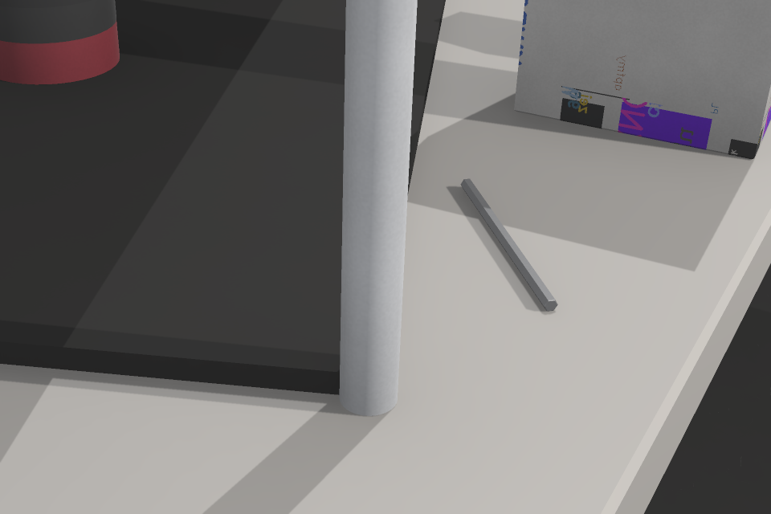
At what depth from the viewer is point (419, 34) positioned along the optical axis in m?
0.448

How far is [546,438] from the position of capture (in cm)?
23.7

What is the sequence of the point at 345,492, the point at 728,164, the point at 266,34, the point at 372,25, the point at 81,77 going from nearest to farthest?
1. the point at 372,25
2. the point at 345,492
3. the point at 728,164
4. the point at 81,77
5. the point at 266,34

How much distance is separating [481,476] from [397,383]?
3.0cm

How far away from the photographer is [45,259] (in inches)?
11.13

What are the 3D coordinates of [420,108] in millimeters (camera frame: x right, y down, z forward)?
(12, -52, 380)

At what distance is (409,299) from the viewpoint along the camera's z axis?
0.284m

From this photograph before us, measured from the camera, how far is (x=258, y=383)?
248 mm

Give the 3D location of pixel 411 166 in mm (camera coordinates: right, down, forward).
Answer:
(8, -28, 343)

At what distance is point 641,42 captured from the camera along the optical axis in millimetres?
365

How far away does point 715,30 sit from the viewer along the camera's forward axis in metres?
0.353

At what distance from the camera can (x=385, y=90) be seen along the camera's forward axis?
8.01 inches

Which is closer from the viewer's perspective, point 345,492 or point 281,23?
point 345,492

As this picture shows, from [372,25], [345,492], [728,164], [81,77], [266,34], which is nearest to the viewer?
[372,25]

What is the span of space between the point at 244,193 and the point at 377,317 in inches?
4.05

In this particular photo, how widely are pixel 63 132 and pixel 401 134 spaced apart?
178 millimetres

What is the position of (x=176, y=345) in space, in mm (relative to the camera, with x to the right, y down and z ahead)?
(-48, 20, 251)

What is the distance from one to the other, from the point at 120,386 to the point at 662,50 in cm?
21.4

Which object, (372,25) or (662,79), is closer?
(372,25)

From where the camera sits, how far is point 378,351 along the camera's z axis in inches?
9.18

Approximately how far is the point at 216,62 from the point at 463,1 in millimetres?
149

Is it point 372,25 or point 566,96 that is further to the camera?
point 566,96

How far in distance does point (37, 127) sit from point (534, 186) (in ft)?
0.528
